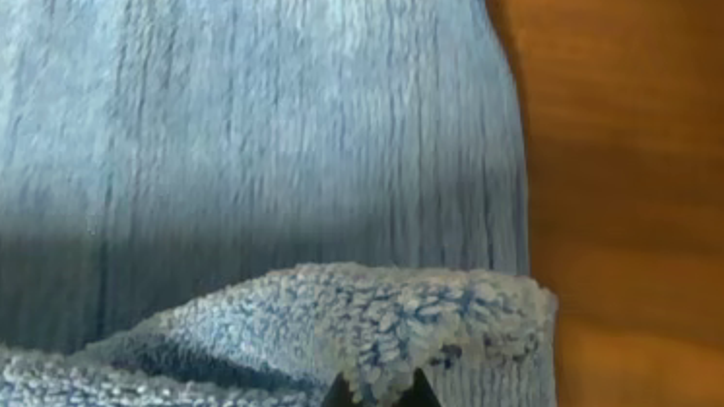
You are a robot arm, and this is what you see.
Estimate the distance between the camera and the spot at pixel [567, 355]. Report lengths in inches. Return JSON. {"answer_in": 7.4}
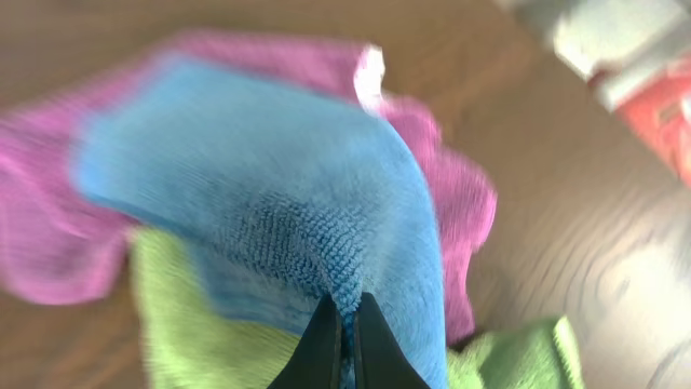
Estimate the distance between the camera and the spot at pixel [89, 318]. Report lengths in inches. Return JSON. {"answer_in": 8.1}
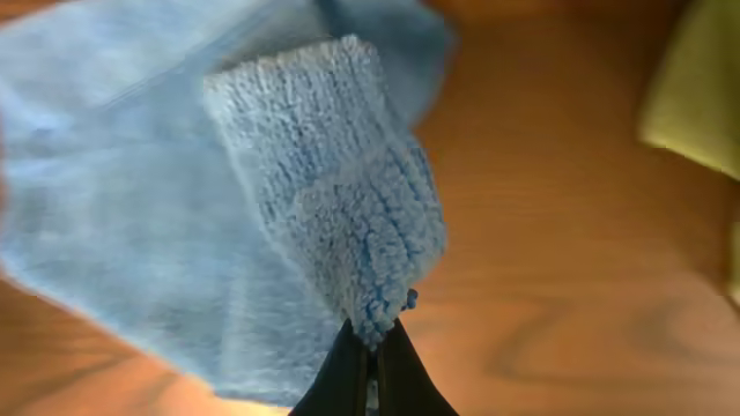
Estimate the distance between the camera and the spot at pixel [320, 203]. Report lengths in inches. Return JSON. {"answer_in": 4.4}
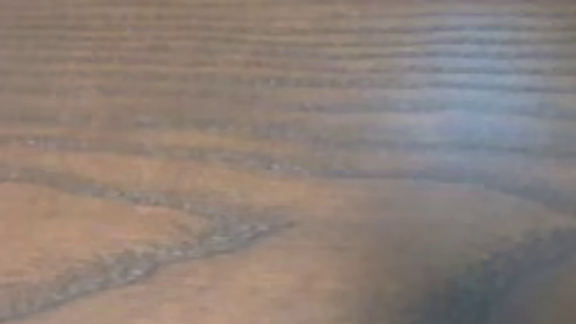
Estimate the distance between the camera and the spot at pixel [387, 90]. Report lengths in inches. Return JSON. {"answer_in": 8.1}
